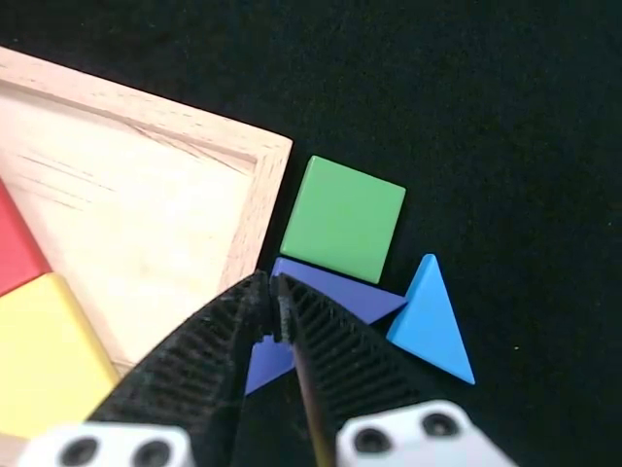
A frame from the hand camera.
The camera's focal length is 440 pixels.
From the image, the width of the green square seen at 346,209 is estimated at 4cm.
